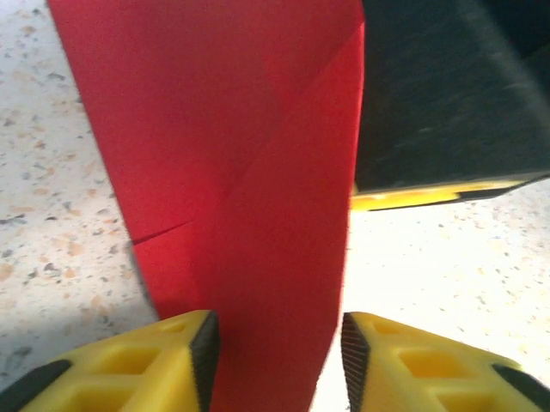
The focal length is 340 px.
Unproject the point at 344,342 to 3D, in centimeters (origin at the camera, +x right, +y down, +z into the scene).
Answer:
(1.9, 3.7, 8.9)

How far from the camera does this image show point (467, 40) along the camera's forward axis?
5.7cm

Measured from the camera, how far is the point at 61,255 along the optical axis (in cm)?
9.3

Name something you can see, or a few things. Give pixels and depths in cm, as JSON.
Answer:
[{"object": "folded strip", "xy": [259, 172], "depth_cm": 8.6}]

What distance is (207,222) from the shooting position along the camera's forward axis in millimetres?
103

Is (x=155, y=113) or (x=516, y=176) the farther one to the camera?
(x=155, y=113)

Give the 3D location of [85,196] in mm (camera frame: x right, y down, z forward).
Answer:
(-58, -3, 102)

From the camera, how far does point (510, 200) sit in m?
0.23

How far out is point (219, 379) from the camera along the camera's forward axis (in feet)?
0.32

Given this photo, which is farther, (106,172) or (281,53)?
(106,172)

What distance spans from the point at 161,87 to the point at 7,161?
5.0 centimetres

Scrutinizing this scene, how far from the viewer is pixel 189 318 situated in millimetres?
84

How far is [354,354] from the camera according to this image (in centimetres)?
7.9

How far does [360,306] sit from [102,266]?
9.7 cm

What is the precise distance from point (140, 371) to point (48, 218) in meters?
0.05

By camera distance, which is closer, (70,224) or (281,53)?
(281,53)

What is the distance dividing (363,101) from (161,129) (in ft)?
0.23

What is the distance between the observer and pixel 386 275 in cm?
14.9
